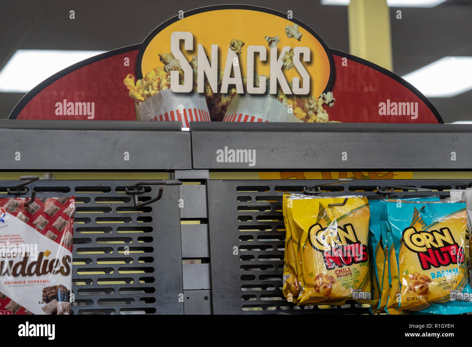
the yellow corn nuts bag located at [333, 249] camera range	1.18 meters.
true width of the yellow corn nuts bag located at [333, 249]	0.12 meters.
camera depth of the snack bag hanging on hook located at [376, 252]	1.21 meters.
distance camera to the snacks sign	1.33 meters.
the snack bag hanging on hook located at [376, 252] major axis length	0.20 meters.
